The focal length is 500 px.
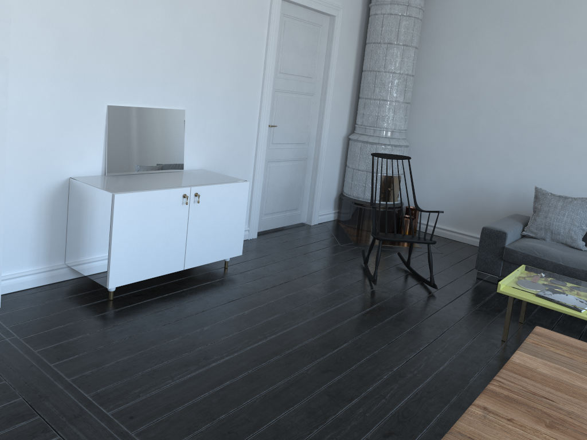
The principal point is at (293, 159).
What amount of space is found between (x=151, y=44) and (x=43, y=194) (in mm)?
1316

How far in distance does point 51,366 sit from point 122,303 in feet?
2.58

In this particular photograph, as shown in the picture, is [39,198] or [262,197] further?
[262,197]

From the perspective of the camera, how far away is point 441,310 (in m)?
3.73

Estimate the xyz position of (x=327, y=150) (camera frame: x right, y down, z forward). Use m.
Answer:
(0.39, -0.11, 5.83)

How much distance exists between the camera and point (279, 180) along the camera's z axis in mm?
5325

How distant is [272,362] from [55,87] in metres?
2.19

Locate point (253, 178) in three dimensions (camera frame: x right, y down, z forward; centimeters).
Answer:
(-39, 18, 490)

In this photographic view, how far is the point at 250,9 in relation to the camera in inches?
178

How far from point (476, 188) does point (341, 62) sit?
81.8 inches

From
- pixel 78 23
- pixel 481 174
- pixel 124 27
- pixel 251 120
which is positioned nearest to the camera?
pixel 78 23

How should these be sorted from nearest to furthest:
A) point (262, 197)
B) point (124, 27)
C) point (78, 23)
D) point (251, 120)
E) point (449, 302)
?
point (78, 23), point (124, 27), point (449, 302), point (251, 120), point (262, 197)

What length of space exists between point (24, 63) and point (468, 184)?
4570mm

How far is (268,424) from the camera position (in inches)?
88.4

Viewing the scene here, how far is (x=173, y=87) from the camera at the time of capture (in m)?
4.00

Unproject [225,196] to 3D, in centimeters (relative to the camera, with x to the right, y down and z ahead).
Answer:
(-52, 28, 386)

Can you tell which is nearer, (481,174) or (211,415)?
(211,415)

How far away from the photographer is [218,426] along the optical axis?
219 cm

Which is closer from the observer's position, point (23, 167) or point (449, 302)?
point (23, 167)

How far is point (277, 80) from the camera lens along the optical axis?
5.03m

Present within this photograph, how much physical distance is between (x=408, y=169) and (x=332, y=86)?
4.76ft

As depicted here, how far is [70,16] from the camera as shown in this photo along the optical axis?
3276mm

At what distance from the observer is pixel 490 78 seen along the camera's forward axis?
554 cm
